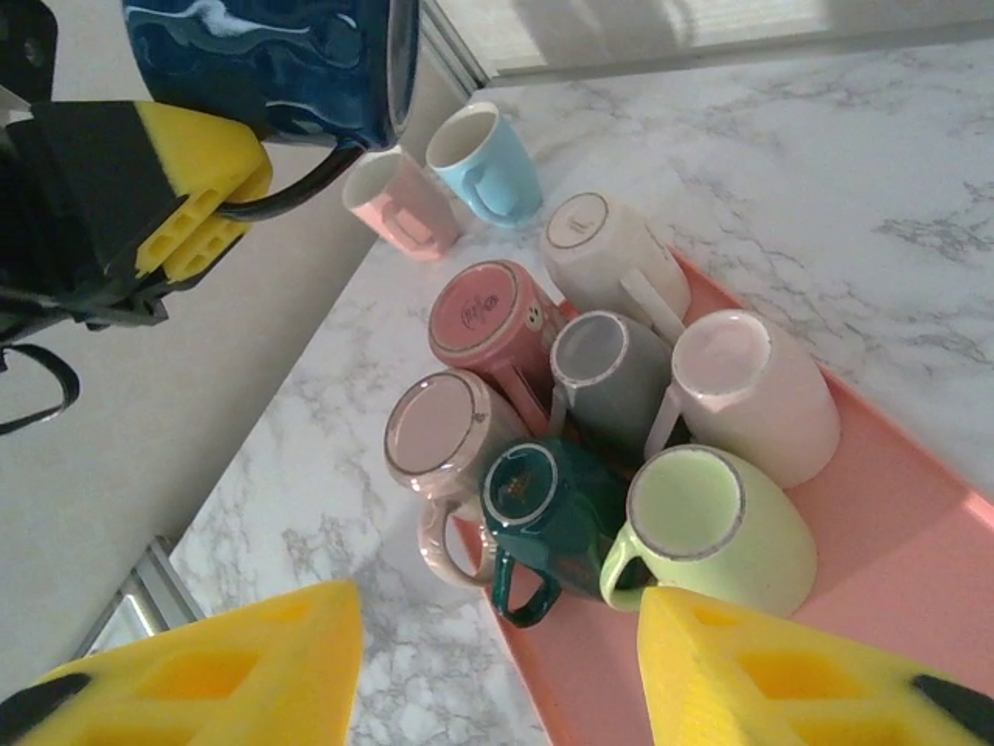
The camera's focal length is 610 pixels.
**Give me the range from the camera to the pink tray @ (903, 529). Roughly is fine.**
32 centimetres.

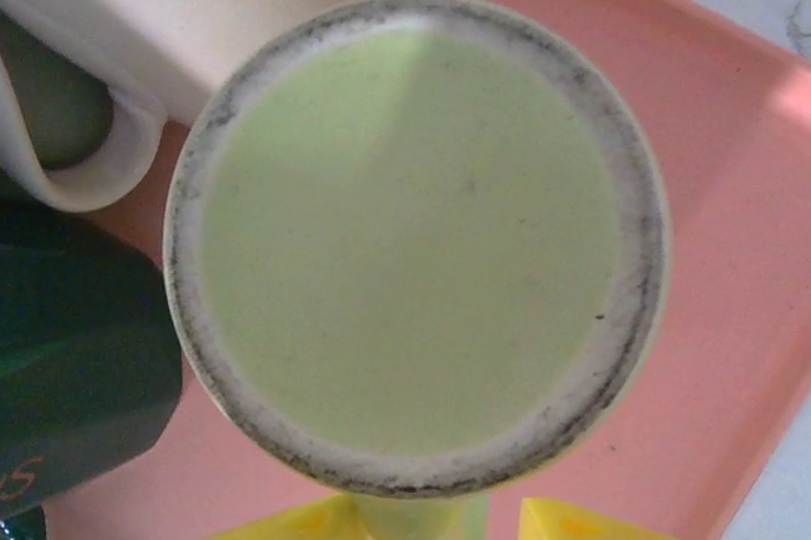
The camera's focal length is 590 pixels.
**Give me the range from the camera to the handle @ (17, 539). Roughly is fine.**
16 centimetres.

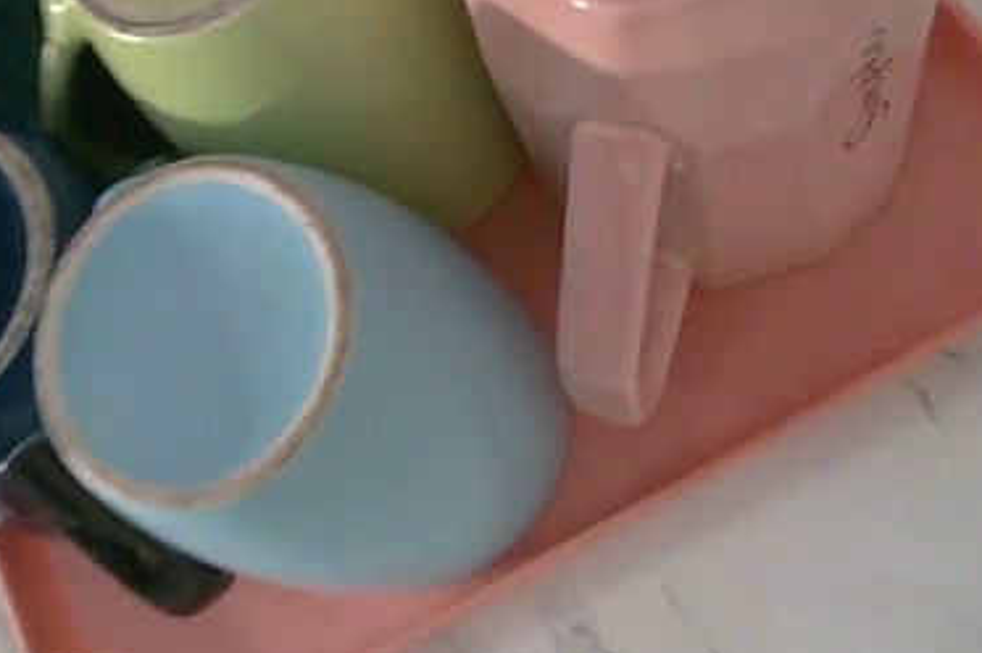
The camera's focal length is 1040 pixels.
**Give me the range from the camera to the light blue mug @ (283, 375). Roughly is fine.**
16 centimetres.

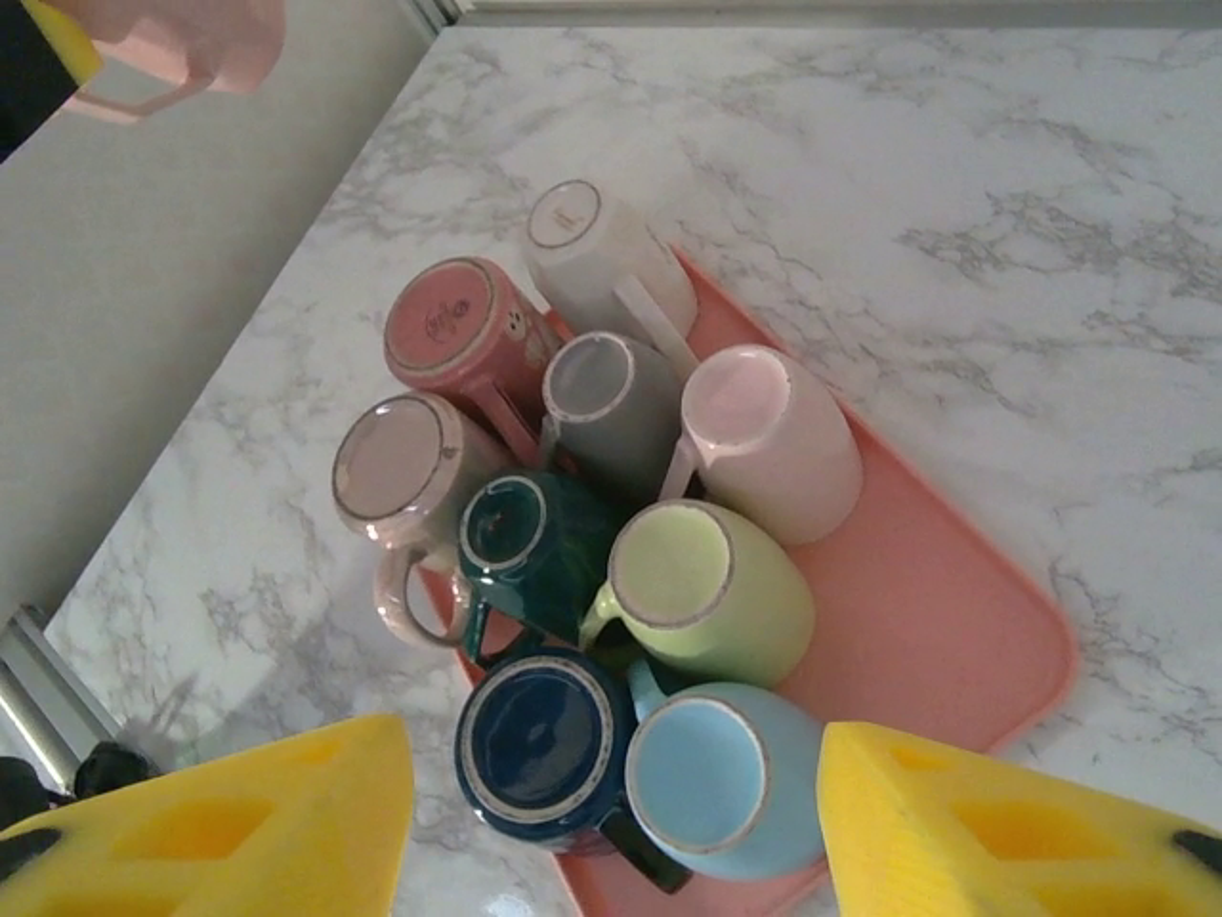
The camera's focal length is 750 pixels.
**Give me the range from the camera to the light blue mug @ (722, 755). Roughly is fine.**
28 centimetres.

